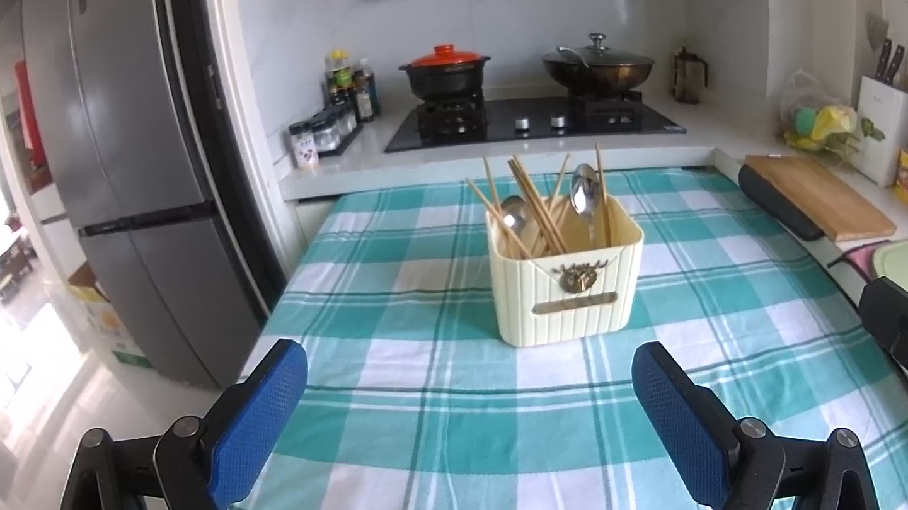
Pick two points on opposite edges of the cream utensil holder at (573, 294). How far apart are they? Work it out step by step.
Real size ≈ 15.9 cm
Opposite edges: (492, 280), (640, 256)
Size in the image = √((640 − 492)² + (280 − 256)²) = 150 px
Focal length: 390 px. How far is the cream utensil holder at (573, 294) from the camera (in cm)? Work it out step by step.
Distance from the camera = focal length × real size ÷ size in the image = 390 × 15.9 ÷ 150 = 41.3 cm
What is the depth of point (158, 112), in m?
0.677
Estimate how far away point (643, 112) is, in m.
1.003
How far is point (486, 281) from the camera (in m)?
0.550
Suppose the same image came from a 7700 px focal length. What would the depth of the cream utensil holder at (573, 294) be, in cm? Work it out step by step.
Distance from the camera = focal length × real size ÷ size in the image = 7700 × 15.9 ÷ 150 = 816.2 cm
